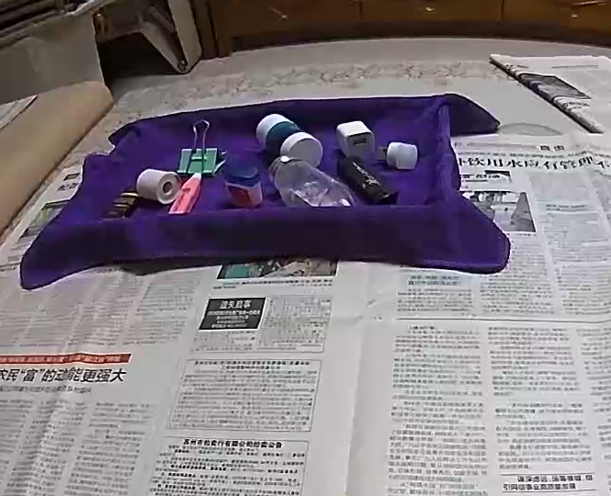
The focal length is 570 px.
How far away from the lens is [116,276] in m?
0.445

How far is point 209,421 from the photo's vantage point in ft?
1.028

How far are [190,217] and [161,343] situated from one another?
0.330 feet

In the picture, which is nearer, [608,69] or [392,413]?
[392,413]

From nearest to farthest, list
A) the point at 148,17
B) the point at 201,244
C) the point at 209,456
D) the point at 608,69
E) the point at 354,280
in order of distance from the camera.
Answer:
the point at 209,456, the point at 354,280, the point at 201,244, the point at 608,69, the point at 148,17

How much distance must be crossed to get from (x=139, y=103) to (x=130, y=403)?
22.18 inches

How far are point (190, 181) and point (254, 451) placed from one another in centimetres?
29.5

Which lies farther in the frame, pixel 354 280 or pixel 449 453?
pixel 354 280

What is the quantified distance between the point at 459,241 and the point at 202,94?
49.4cm

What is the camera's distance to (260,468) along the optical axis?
282 mm

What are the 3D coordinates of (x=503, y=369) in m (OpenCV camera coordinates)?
(0.115, 0.069, 0.310)

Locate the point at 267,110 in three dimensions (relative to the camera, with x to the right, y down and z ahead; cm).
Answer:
(-4.1, -14.5, 58.3)

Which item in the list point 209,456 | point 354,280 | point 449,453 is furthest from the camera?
point 354,280

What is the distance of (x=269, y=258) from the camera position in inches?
16.76

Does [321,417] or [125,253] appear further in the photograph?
[125,253]

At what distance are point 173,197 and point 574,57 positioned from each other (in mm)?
600

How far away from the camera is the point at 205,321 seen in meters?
0.382

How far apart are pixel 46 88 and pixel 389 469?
1.699 m

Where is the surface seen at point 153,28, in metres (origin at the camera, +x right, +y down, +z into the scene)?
(-0.645, -0.938, 2.204)

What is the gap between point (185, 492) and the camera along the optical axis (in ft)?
0.910

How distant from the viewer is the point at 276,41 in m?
2.297

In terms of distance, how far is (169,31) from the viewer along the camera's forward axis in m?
2.218

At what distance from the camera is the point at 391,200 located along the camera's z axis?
17.62 inches
